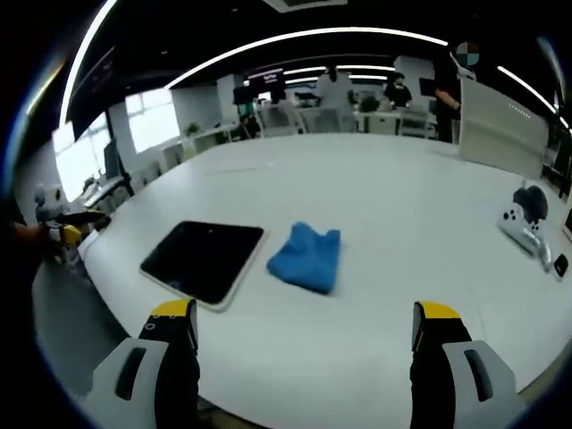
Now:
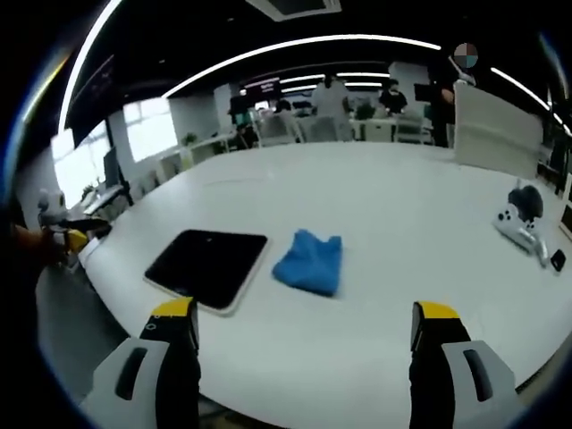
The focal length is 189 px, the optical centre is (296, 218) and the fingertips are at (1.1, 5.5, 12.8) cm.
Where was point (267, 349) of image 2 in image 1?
[260, 347]
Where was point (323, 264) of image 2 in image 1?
[320, 259]
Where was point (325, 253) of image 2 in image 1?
[323, 247]
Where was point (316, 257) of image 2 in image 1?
[313, 252]
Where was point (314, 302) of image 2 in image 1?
[309, 299]
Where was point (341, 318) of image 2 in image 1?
[337, 317]
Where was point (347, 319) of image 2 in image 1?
[343, 318]
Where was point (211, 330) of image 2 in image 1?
[204, 325]
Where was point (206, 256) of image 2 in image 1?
[203, 249]
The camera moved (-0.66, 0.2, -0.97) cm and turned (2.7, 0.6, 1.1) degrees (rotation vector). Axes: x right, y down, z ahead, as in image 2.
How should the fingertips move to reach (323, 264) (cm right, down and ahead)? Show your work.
Same point in image 1: (320, 259)
Lens distortion: small
With the camera's turn undone = (320, 259) rotated by (-2.7, -0.6, -1.1) degrees = (319, 268)
Disparity in x = 319 - 323 = -4 px, too small to triangulate
Depth by eye: about 24.2 cm
Right of the camera = (x - centre x) * depth / focal length = (323 - 296) * 24.2 / 189 = 3.5 cm
Down from the camera = (y - centre y) * depth / focal length = (264 - 218) * 24.2 / 189 = 5.9 cm
From the fingertips = (right, down, depth) - fingertips = (3.5, 5.9, 24.2) - (1.1, 5.5, 12.8) = (2.4, 0.4, 11.4) cm
Between the fingers? no
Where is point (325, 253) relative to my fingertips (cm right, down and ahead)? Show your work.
Same point in image 1: (323, 247)
Lens distortion: small
With the camera's turn undone = (323, 247) rotated by (-2.7, -0.6, -1.1) degrees = (322, 256)
Disparity in x = 322 - 325 = -3 px, too small to triangulate
Depth by eye: about 26.0 cm
Right of the camera = (x - centre x) * depth / focal length = (325 - 296) * 26.0 / 189 = 4.0 cm
Down from the camera = (y - centre y) * depth / focal length = (253 - 218) * 26.0 / 189 = 4.8 cm
From the fingertips = (right, down, depth) - fingertips = (4.0, 4.8, 26.0) - (1.1, 5.5, 12.8) = (2.9, -0.7, 13.2) cm
Between the fingers? no
